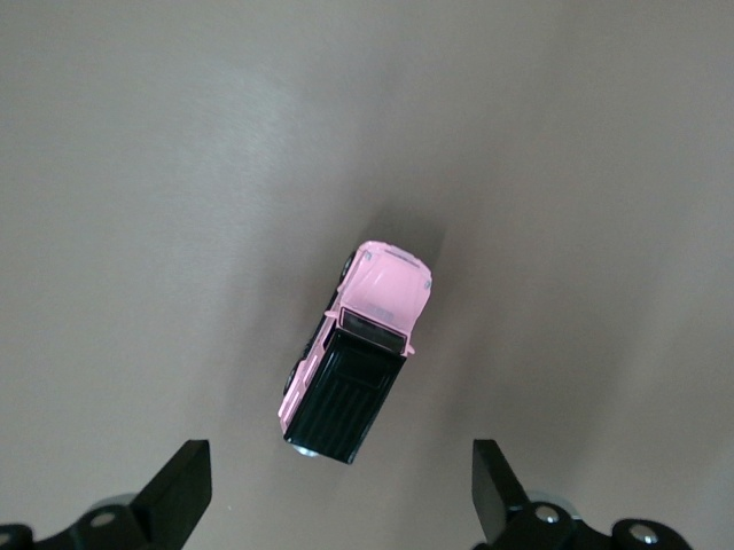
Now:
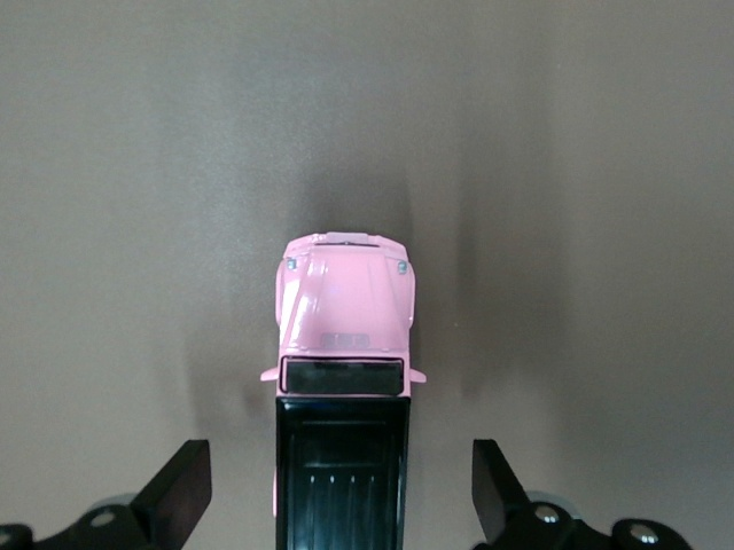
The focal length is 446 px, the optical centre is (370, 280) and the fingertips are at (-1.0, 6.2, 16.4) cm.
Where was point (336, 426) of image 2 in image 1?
[362, 356]
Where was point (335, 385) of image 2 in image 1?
[366, 334]
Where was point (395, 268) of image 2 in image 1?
[423, 284]
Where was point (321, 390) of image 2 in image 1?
[359, 333]
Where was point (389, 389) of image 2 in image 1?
[395, 348]
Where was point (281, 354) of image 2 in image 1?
[342, 305]
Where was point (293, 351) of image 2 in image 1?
[349, 306]
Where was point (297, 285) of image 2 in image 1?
[366, 270]
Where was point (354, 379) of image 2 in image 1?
[377, 336]
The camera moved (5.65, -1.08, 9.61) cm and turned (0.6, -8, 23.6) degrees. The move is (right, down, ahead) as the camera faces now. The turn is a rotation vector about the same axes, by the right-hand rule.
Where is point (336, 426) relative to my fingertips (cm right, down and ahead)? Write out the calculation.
In image 1: (362, 356)
Lens distortion: small
Corrected for the turn = (362, 356) rotated by (-0.6, 8, -23.6) degrees = (455, 346)
Parallax in x = 455 - 336 = 119 px
Pixels from centre = 455 - 370 = 85 px
Depth = (focal length * move right - pixels from centre * move ahead) / parallax = (446 * 5.65 - 85 * 9.61) / 119 = (2519.9 - 816.85) / 119 = 1703.05 / 119 = 14.3 cm
Right of the camera = (x - centre x) * depth / focal length = (336 - 370) * 14.3 / 446 = -1.1 cm
Down from the camera = (y - centre y) * depth / focal length = (426 - 280) * 14.3 / 446 = 4.7 cm
Offset = (right, down, depth) - fingertips = (-1.1, 4.7, 14.3) - (-1.0, 6.2, 16.4) = (-0.1, -1.5, -2.1) cm
Between the fingers? maybe
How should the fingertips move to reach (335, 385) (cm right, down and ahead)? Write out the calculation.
In image 1: (366, 334)
Lens distortion: small
Corrected for the turn = (366, 334) rotated by (-0.6, 8, -23.6) degrees = (450, 324)
Parallax in x = 450 - 335 = 115 px
Pixels from centre = 450 - 370 = 80 px
Depth = (focal length * move right - pixels from centre * move ahead) / parallax = (446 * 5.65 - 80 * 9.61) / 115 = (2519.9 - 768.8) / 115 = 1751.1 / 115 = 15.2 cm
Right of the camera = (x - centre x) * depth / focal length = (335 - 370) * 15.2 / 446 = -1.2 cm
Down from the camera = (y - centre y) * depth / focal length = (385 - 280) * 15.2 / 446 = 3.6 cm
Offset = (right, down, depth) - fingertips = (-1.2, 3.6, 15.2) - (-1.0, 6.2, 16.4) = (-0.2, -2.6, -1.2) cm
Between the fingers? no
